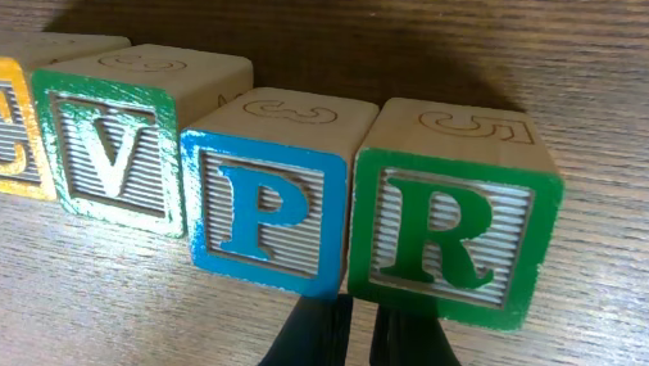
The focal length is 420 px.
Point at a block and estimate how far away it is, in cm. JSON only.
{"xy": [458, 183], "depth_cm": 6.2}
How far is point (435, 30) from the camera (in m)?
0.084
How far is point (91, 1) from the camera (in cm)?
10.2
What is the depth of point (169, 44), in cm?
10.1
